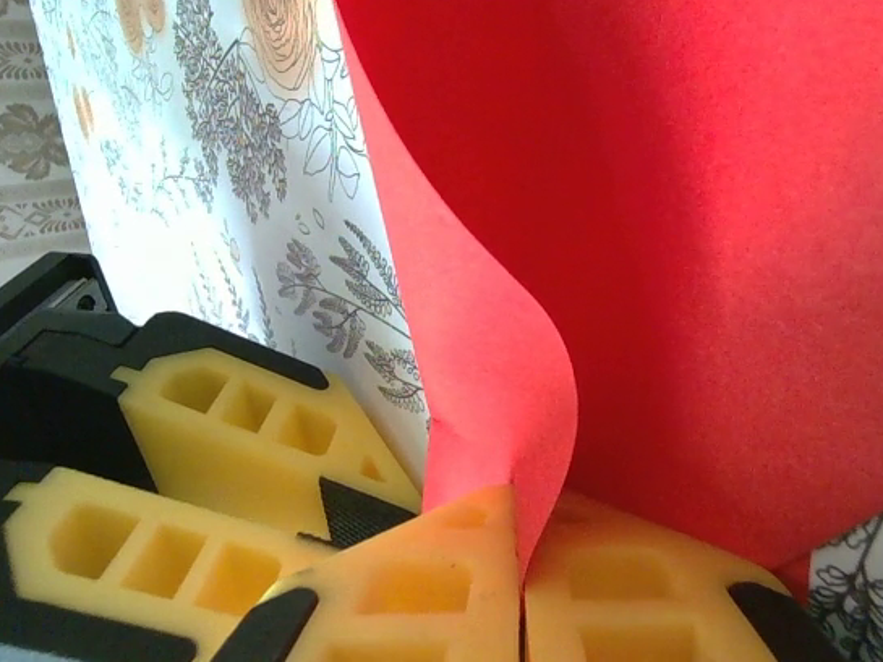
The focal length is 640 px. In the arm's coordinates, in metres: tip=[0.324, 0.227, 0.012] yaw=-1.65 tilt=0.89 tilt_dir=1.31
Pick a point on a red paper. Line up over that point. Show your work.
Red paper: at (723, 115)
Spot straight below the gripper: (537, 505)
Gap right in the image ≈ 0.028 m
Gap up in the image ≈ 0.057 m
Image right, in the arm's axes = (cos(yaw), sin(yaw)) = (cos(-1.65), sin(-1.65)) = (-0.079, -0.997)
Image up, in the arm's axes = (-sin(yaw), cos(yaw)) = (0.997, -0.079)
Move = gap right · image right + gap up · image up = 0.028 · (-0.079, -0.997) + 0.057 · (0.997, -0.079) = (0.055, -0.032) m
Goal = tip + move = (0.324, 0.227) + (0.055, -0.032) = (0.379, 0.195) m
Length of the move = √(0.055² + (-0.032)²) = 0.064 m
Lined up already (within 0.02 m)? 0.064 ≥ 0.02, so no
